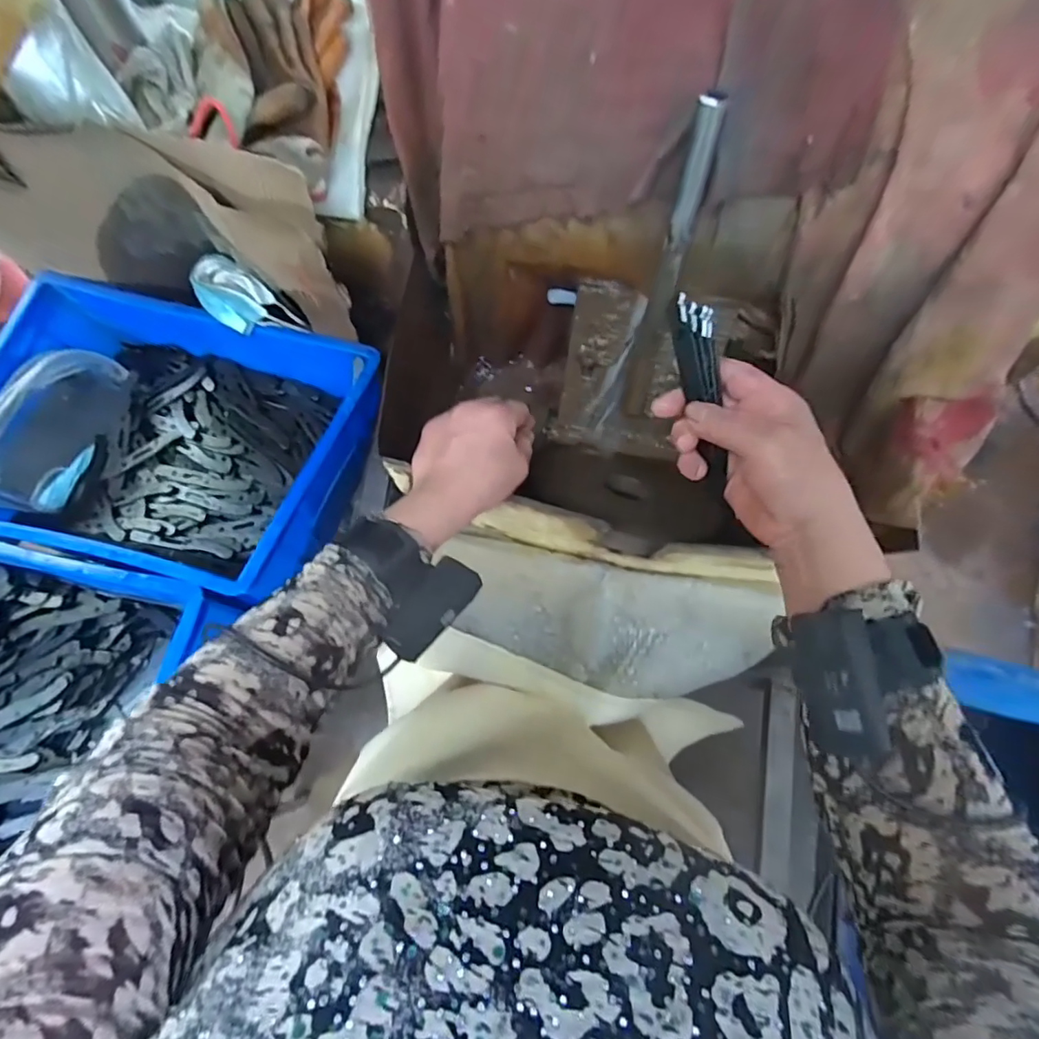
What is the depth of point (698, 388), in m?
0.359
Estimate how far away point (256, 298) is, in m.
0.581
